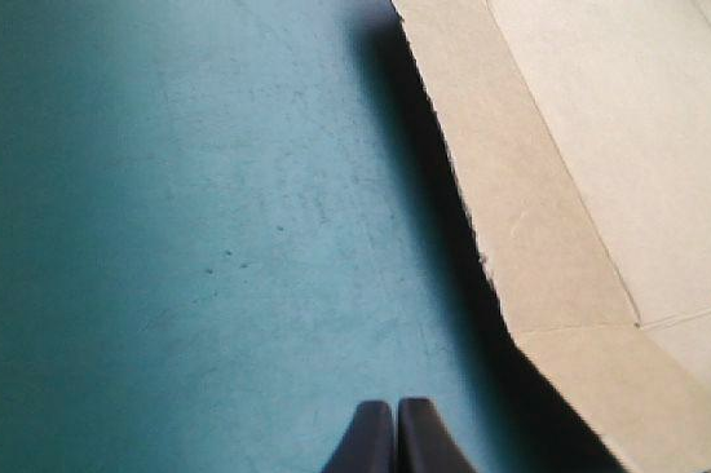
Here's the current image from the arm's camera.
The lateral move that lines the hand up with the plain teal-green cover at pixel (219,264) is 9 centimetres to the left.
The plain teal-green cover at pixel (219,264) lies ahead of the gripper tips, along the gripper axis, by 20 centimetres.
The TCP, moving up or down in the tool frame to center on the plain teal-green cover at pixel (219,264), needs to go 4 centimetres down.
